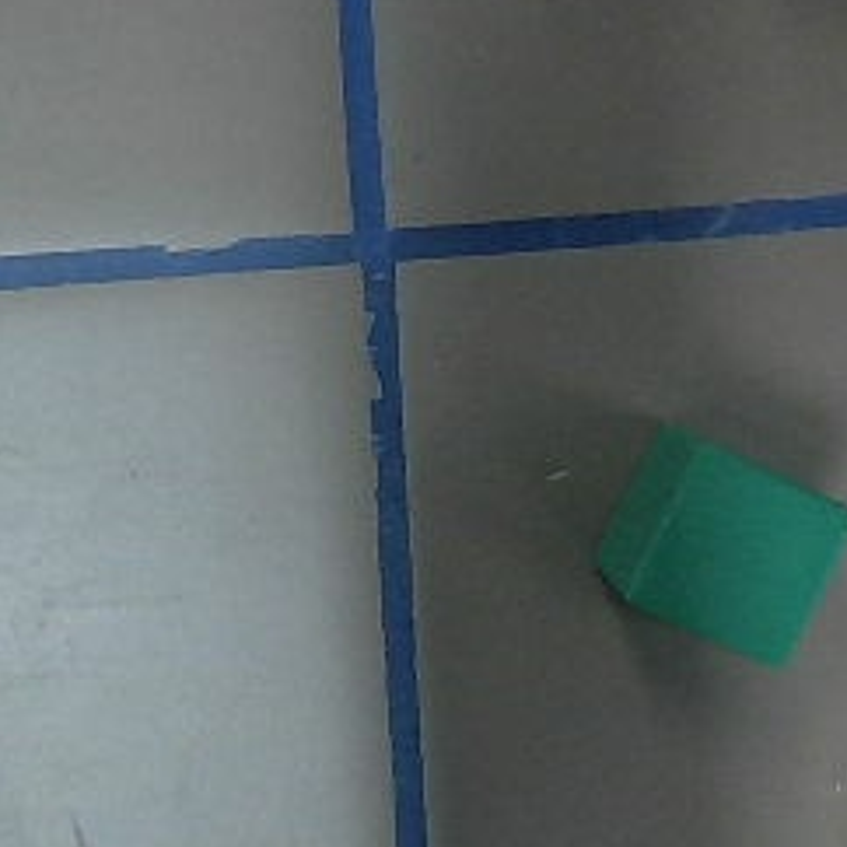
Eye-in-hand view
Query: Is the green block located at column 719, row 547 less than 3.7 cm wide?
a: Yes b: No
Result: b: No
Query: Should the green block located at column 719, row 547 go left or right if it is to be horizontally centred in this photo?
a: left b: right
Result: a: left
